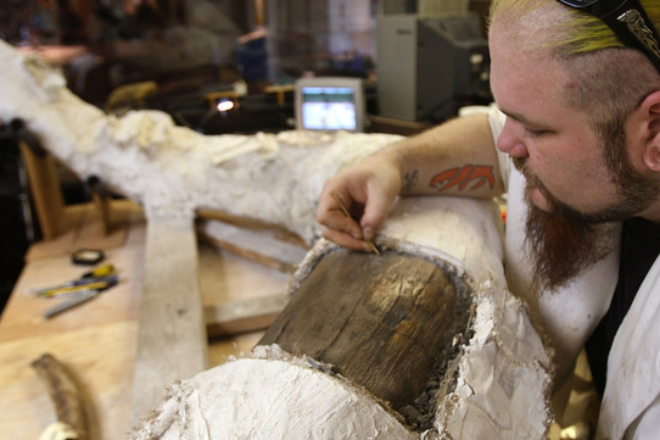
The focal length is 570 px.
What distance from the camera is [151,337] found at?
180 cm

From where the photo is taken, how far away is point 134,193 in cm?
263

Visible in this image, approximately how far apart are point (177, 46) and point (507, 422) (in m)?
3.66

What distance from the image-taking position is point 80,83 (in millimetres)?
3861

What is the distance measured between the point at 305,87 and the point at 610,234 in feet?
7.35

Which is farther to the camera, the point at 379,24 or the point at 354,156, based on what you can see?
the point at 379,24

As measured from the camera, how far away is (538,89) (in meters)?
0.97

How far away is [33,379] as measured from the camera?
185cm

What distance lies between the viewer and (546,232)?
4.19ft

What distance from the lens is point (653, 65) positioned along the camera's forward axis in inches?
34.8

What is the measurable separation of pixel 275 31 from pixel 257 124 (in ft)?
3.62

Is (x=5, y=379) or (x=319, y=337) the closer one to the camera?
(x=319, y=337)

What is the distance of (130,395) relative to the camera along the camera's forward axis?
1.76 metres

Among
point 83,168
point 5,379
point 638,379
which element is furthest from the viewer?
point 83,168

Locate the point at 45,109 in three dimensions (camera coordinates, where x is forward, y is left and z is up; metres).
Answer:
(2.65, 1.29, 0.51)

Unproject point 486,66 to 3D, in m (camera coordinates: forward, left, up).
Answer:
(3.32, -0.93, 0.91)

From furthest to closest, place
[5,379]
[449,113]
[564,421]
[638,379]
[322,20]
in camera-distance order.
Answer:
[322,20] > [449,113] > [5,379] > [564,421] > [638,379]

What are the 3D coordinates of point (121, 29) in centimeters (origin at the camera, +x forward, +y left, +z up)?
(385, 139, 127)

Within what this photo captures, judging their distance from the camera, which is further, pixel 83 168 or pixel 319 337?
pixel 83 168

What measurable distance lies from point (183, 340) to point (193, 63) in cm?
273

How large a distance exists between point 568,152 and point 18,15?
374cm

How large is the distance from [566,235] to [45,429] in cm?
146

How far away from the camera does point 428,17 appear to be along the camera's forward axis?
3.43m
